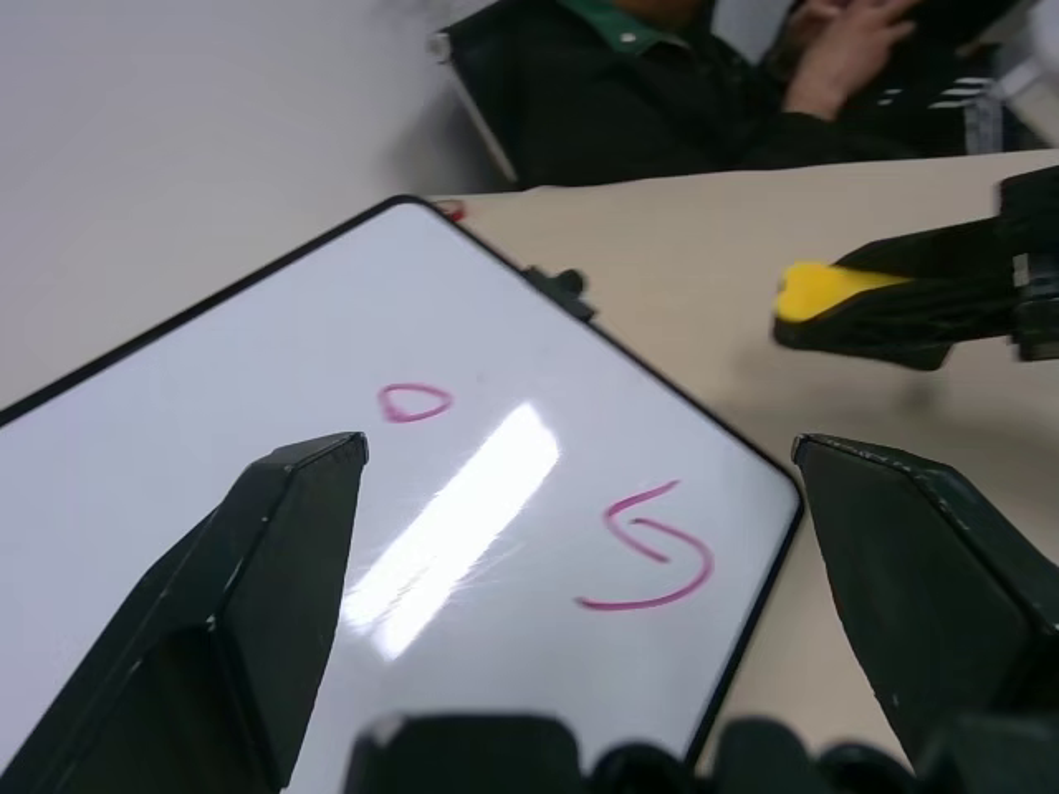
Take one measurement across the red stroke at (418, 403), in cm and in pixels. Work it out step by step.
Real size ≈ 2.5 cm
Edges: (381, 403), (452, 403)
Size in pixels = 452 - 381 = 71 px
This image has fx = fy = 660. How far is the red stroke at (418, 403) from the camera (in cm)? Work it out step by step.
Distance from the camera = focal length × real size / size in pixels = 660 × 2.5 / 71 = 23.2 cm
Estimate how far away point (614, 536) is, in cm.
23.0
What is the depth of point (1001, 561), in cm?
6.5
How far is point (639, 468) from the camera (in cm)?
25.0
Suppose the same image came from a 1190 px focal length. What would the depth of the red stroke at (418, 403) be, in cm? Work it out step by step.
Distance from the camera = focal length × real size / size in pixels = 1190 × 2.5 / 71 = 41.9 cm
